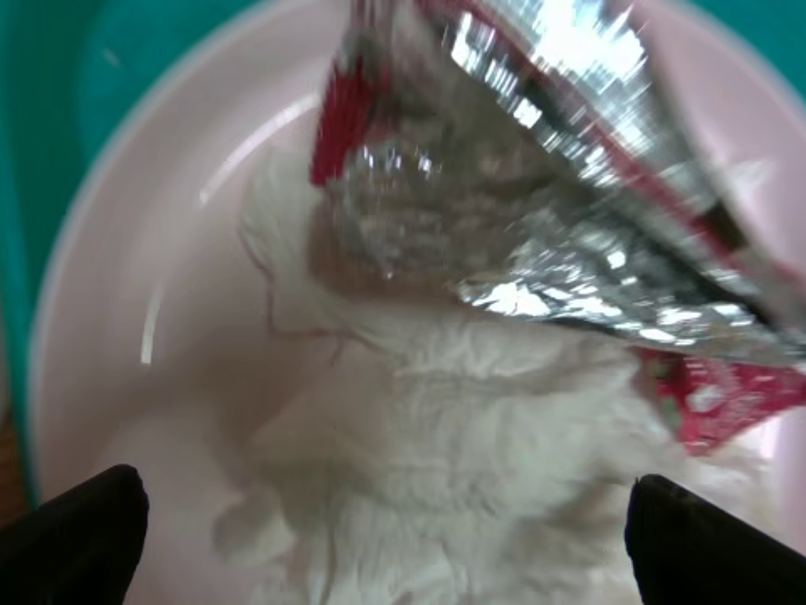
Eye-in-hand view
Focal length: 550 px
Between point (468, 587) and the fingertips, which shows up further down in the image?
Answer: Point (468, 587) is further down in the image.
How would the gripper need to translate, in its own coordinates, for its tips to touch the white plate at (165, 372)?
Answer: Seen from the gripper's frame, the fingertips reach the white plate by moving 4.9cm left, 0.5cm up and 3.2cm forward.
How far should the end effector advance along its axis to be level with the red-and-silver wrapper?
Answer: Only counting the approach direction, the red-and-silver wrapper is forward of the fingertip plane by 2.1cm.
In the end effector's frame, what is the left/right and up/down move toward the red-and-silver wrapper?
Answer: To face the red-and-silver wrapper head-on, the hand should translate 3.1cm right and 4.1cm up.
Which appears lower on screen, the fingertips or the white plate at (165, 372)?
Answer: The fingertips are lower in the photo.
